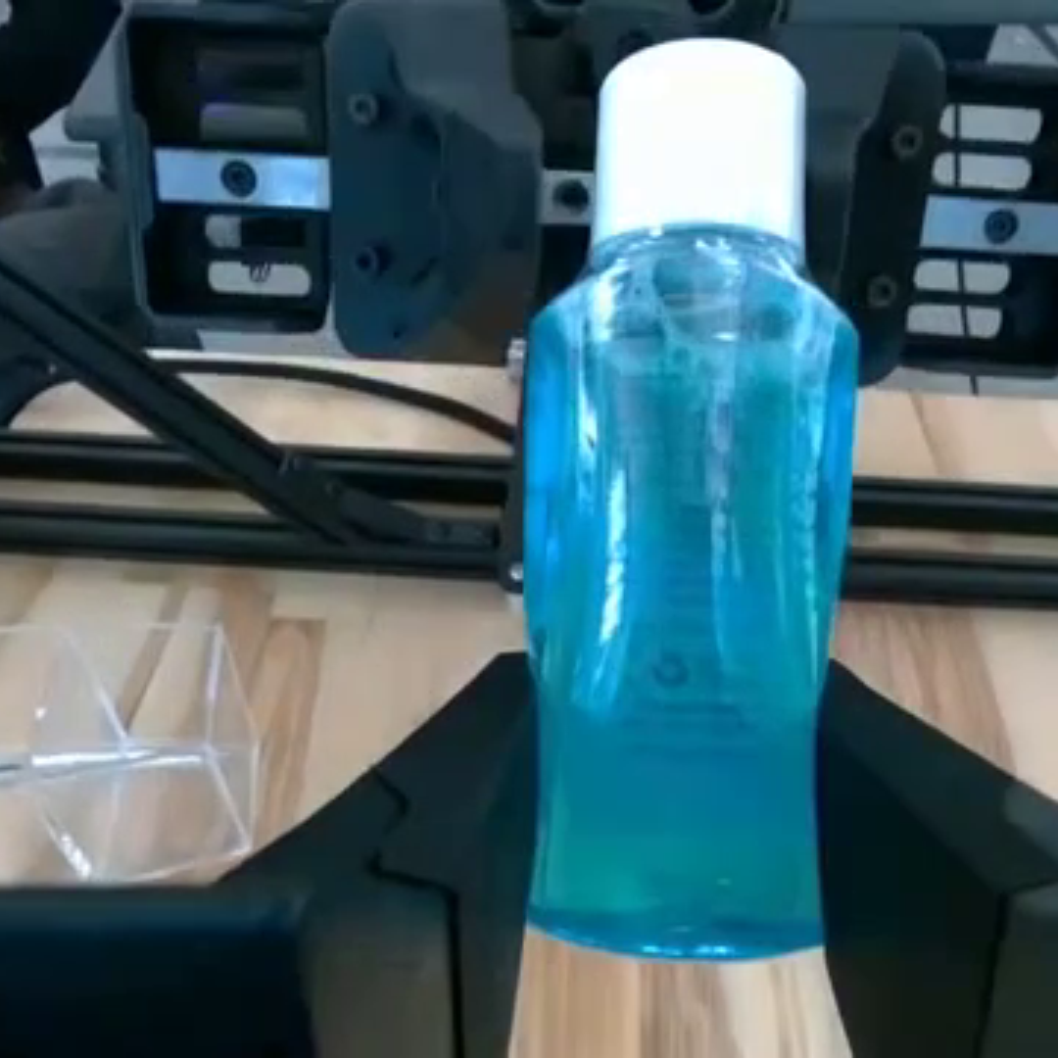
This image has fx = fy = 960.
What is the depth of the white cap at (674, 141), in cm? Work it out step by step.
Physical size ≈ 2.3 cm
Edges: (599, 140), (804, 143)
Apparent size = √((804 − 599)² + (143 − 140)²) = 205 px
Depth = focal length × physical size / apparent size = 960 × 2.3 / 205 = 10.8 cm
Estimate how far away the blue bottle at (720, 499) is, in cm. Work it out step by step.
Physical size ≈ 3.3 cm
Edges: (526, 494), (846, 503)
Apparent size = √((846 − 526)² + (503 − 494)²) = 320 px
Depth = focal length × physical size / apparent size = 960 × 3.3 / 320 = 9.9 cm
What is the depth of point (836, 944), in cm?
8.8
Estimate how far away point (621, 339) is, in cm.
9.5
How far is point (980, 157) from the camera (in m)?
0.174
